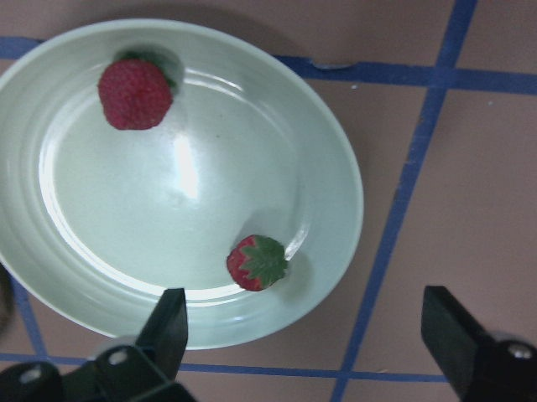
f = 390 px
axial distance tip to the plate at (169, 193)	0.061 m
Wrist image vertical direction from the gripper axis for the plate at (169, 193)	up
